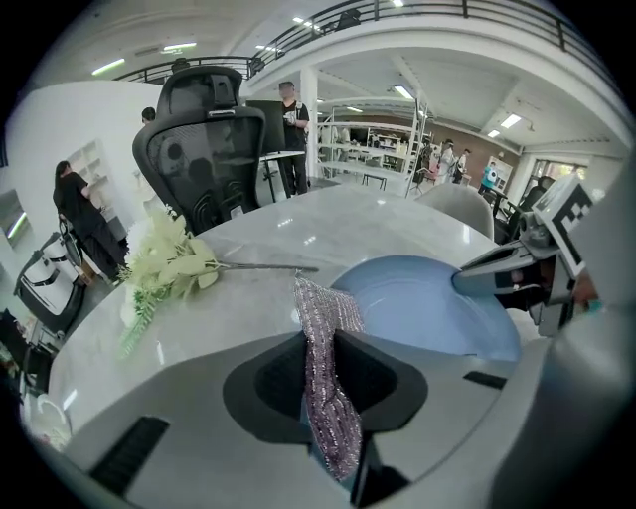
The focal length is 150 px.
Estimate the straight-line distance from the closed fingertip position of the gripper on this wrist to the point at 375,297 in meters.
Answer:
0.076

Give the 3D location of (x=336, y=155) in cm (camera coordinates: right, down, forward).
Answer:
(36.6, -227.3, 298.4)

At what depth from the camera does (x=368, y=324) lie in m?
0.146

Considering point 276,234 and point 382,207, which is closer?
point 276,234

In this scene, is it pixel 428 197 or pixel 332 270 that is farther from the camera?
pixel 428 197

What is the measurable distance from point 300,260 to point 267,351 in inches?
6.27

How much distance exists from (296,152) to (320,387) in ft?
5.558

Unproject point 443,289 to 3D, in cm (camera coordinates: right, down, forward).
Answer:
(16.3, 4.4, 16.3)

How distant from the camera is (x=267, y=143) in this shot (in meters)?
1.090

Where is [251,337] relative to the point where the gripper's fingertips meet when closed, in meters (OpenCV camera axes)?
(-0.080, 0.032, 0.029)

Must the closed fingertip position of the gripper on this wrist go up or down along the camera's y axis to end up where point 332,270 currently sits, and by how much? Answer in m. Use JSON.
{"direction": "up", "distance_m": 0.034}

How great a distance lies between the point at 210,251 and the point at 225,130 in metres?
0.505

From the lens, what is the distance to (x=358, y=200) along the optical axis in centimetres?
39.3

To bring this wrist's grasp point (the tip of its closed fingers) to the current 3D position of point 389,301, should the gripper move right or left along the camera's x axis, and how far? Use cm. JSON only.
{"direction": "right", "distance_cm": 7.2}

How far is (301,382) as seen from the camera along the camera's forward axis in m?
0.084

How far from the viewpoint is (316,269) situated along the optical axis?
0.685 feet

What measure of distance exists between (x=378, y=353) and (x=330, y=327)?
38 millimetres

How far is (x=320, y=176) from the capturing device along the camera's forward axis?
3170mm

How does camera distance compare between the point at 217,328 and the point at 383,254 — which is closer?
the point at 217,328

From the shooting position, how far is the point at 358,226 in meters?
0.293

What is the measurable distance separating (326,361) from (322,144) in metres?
3.618

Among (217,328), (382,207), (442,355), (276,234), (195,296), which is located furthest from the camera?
(382,207)

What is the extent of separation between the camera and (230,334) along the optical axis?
0.139m

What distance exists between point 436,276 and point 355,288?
11.6 cm

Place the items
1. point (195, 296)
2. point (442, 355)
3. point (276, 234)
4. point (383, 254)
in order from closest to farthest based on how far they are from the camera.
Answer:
point (442, 355) → point (195, 296) → point (383, 254) → point (276, 234)

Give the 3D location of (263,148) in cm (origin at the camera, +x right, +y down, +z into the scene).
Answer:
(-48.6, -94.0, 109.4)

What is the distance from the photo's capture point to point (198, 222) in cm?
48.7
